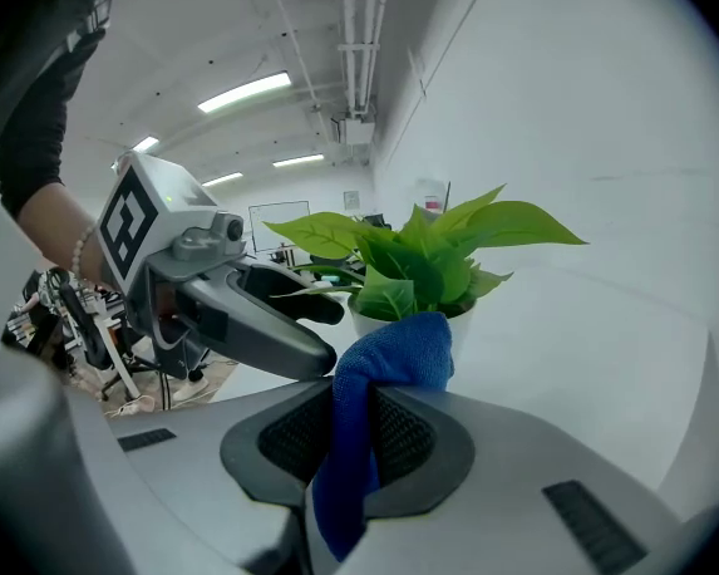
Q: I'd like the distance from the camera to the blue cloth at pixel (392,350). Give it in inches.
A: About 3.7 in.
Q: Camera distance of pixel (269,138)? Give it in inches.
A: About 132.7 in.
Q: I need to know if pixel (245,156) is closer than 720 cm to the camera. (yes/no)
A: Yes.
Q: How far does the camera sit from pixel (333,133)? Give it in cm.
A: About 301.2 cm.
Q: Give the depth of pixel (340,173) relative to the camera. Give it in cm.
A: About 481.1 cm.
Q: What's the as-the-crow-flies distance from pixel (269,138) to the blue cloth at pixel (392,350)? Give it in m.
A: About 5.143 m.
